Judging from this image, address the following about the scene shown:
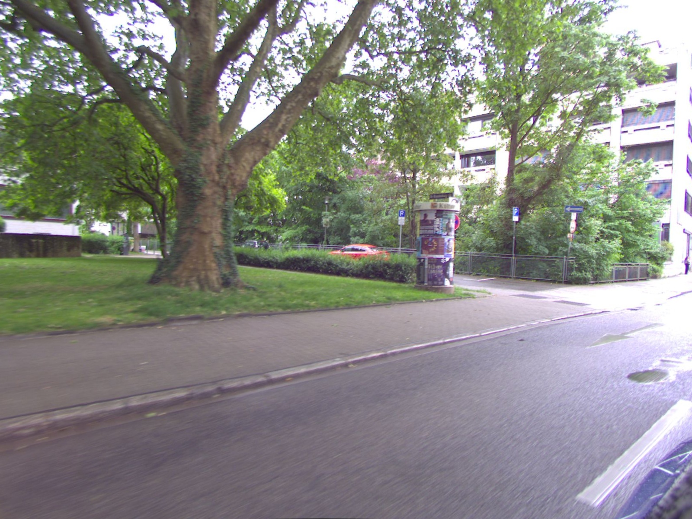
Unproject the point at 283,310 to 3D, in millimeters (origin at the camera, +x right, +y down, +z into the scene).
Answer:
(-1275, 1009, 8722)

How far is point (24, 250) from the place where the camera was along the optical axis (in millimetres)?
21623

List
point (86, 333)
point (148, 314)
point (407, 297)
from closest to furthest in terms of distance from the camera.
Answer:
1. point (86, 333)
2. point (148, 314)
3. point (407, 297)

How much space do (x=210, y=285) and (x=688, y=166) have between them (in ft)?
146

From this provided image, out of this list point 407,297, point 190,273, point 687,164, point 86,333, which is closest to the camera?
point 86,333

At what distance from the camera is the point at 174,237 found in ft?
31.2

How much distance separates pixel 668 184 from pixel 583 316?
108 feet

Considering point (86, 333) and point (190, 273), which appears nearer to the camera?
point (86, 333)

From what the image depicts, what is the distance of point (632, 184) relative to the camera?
87.1 feet

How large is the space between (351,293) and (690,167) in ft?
136

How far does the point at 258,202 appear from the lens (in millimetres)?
26648

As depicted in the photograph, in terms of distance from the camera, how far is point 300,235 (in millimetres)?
34181

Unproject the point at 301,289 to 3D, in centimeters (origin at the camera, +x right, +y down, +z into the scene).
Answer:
(-113, 72, 1085)

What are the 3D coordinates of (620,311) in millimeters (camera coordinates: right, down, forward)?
(7818, 1414, 12705)

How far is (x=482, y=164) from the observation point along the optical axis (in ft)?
132

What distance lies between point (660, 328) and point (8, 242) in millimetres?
26675

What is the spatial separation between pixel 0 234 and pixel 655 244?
3611cm

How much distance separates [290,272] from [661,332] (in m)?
12.9

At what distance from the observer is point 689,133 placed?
3828cm

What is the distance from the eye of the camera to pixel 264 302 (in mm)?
8875

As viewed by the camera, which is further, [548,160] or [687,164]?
[687,164]

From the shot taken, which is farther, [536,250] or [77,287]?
[536,250]

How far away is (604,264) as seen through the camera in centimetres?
2101
